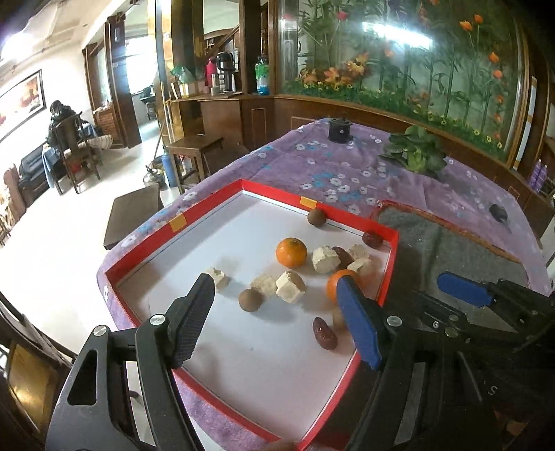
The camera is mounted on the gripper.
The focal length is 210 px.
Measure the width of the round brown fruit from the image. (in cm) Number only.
2.2

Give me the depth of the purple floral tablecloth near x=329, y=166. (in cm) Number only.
43.9

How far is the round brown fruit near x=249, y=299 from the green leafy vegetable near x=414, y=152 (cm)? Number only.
48.5

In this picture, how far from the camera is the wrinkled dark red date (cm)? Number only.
16.1

